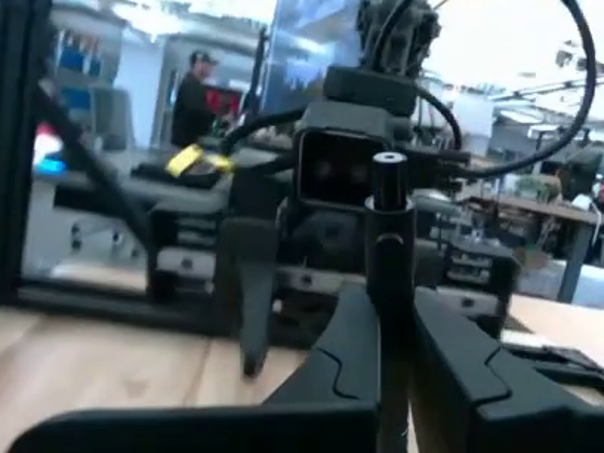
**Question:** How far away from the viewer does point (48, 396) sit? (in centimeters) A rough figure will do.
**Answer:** 39 centimeters

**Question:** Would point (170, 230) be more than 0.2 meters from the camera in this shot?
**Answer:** yep

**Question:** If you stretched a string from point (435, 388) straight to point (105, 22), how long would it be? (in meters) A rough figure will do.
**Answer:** 5.15 meters

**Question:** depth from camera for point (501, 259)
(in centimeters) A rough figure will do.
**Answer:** 22 centimeters

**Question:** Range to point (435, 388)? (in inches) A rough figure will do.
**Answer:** 3 inches

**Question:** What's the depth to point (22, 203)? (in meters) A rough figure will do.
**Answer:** 0.51 meters

